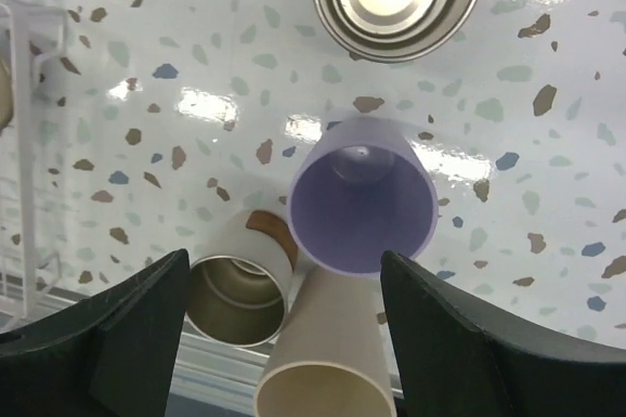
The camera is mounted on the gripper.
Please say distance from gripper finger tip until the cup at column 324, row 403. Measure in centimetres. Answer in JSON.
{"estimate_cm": 19.9}
